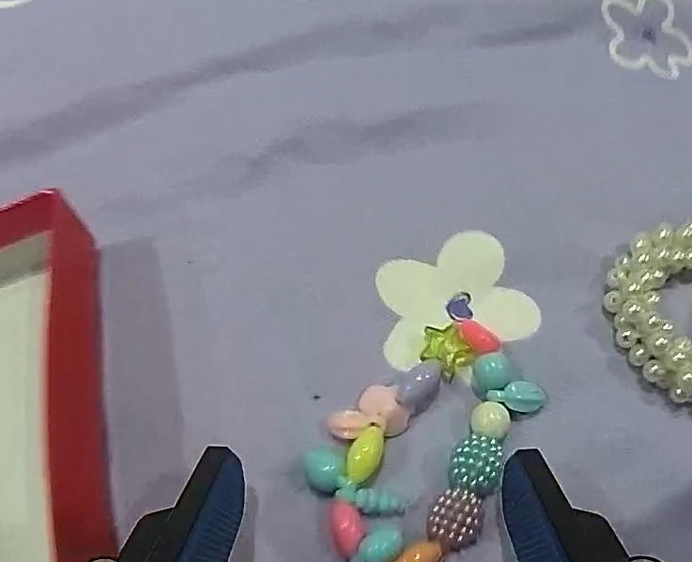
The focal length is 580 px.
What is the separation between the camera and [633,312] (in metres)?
0.14

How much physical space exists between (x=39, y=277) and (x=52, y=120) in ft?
0.22

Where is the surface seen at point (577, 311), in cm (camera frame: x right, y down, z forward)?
(6.2, 0.8, 14.6)

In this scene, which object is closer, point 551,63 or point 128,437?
point 128,437

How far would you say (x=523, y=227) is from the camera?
15.9 cm

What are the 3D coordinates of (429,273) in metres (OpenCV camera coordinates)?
(0.022, -0.002, 0.155)

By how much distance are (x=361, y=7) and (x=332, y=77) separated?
0.128ft

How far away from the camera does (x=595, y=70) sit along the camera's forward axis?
18.6 cm

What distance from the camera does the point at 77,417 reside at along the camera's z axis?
0.420 ft

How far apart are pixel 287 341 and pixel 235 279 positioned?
0.03 metres

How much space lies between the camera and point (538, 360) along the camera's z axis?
0.14 m

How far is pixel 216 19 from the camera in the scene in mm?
205

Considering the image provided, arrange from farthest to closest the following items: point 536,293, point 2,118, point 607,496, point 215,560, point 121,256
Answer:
1. point 2,118
2. point 121,256
3. point 536,293
4. point 607,496
5. point 215,560

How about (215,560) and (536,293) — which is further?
(536,293)

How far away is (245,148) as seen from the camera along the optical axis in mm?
180

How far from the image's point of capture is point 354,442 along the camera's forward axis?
0.433ft

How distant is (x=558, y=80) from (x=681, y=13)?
7.9cm

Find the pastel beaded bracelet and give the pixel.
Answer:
(423, 467)
